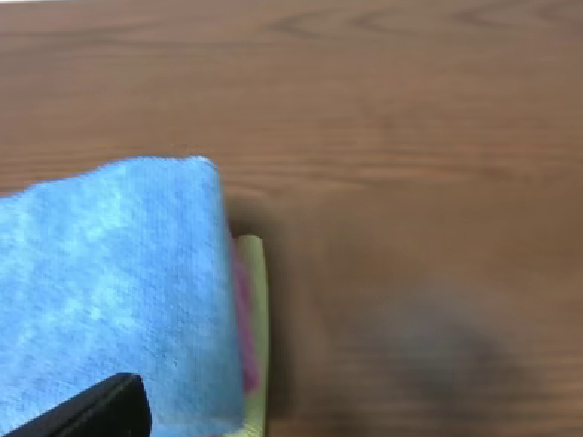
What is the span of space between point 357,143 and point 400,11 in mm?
235

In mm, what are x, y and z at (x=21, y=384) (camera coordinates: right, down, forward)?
(-94, 59, 185)

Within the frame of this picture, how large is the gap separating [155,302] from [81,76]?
0.39 metres

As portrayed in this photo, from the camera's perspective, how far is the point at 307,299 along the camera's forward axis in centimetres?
29.5

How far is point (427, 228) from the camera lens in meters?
0.32

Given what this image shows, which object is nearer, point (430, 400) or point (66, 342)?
point (66, 342)

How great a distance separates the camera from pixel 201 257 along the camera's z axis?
0.21m

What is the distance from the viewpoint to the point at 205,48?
514mm

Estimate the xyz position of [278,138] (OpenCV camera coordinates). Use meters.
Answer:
(-0.009, -0.065, 0.401)

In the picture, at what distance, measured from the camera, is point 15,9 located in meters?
0.62

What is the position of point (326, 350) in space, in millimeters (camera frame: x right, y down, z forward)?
(20, 74, 271)

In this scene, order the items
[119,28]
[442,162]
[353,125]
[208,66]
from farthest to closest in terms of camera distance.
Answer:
[119,28]
[208,66]
[353,125]
[442,162]

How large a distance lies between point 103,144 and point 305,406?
11.14 inches

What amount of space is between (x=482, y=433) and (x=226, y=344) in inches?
5.40

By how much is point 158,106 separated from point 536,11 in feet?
1.35

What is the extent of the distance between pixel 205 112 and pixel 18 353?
0.937 ft

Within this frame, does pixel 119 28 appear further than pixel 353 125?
Yes

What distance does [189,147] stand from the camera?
16.02 inches

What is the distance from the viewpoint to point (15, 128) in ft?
1.49

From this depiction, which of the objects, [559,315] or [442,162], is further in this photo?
[442,162]

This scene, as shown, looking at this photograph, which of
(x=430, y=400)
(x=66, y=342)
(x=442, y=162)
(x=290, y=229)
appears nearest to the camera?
(x=66, y=342)

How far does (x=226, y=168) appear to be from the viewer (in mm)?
384

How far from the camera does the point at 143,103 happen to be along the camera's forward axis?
45.8cm
